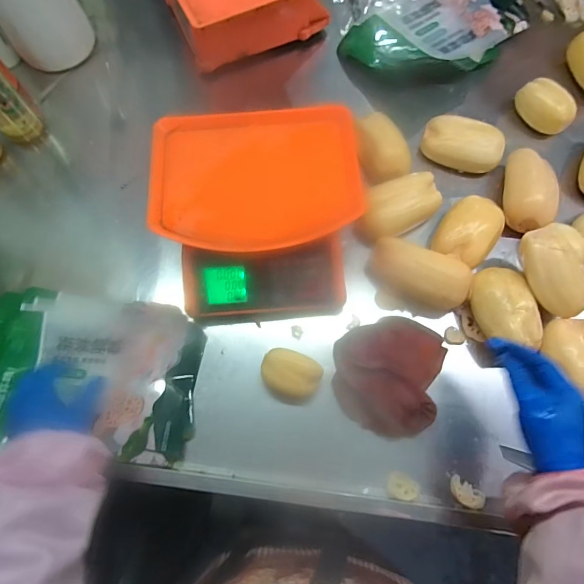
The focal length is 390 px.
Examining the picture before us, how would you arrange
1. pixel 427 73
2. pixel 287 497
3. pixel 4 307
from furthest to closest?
pixel 427 73 > pixel 4 307 > pixel 287 497

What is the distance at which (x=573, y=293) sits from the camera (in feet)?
1.733

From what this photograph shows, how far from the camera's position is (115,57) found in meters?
1.021

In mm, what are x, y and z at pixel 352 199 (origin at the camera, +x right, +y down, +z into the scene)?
(80, -122, 521)

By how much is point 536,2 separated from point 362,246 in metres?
0.638

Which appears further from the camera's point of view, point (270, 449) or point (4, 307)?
point (4, 307)

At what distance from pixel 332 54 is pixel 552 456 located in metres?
0.744

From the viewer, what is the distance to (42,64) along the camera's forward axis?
731 mm

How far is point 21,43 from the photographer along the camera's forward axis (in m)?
0.708

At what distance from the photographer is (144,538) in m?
0.698

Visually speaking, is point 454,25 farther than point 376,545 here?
No

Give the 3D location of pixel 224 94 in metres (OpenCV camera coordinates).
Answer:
(-0.129, -0.378, 0.751)

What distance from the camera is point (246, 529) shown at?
108.5 centimetres

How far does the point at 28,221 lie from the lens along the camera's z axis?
835 millimetres

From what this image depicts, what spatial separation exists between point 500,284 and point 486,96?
39.7 centimetres

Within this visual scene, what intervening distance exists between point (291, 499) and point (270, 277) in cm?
30.3

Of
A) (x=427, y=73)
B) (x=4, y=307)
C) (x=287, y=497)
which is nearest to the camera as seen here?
(x=287, y=497)

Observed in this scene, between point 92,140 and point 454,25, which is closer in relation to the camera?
point 454,25

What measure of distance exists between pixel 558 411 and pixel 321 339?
0.984 ft

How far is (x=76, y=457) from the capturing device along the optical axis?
0.392 metres

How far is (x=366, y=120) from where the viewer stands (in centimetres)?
63.1

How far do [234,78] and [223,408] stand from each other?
61.8 cm

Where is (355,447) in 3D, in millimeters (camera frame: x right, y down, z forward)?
(89, 219, 560)
